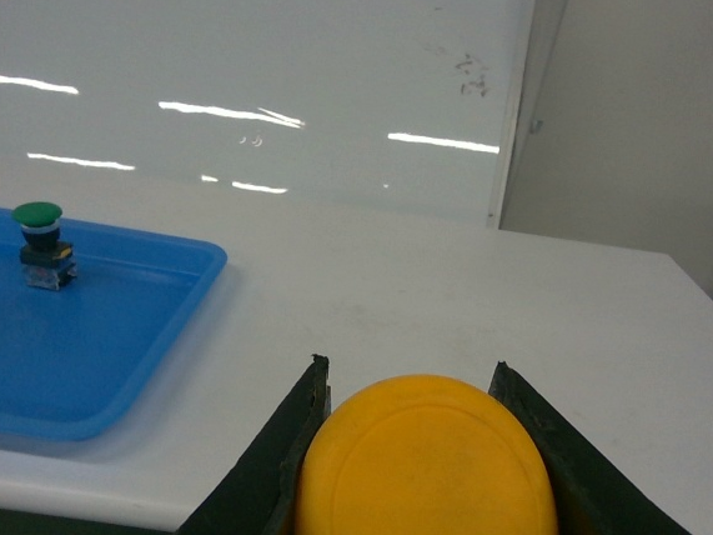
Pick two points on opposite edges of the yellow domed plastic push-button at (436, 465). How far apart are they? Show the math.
Physical size: about 3.5 cm
Edge pixels: (302, 465), (543, 465)
Size in pixels = 543 - 302 = 241 px
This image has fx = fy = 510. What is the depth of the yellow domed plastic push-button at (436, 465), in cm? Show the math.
Distance = focal length * physical size / size in pixels = 510 * 3.5 / 241 = 7.4 cm
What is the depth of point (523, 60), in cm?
71.3
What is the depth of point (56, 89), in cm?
72.3
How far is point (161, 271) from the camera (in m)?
0.520
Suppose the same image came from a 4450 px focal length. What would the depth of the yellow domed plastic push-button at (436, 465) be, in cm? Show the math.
Distance = focal length * physical size / size in pixels = 4450 * 3.5 / 241 = 64.6 cm
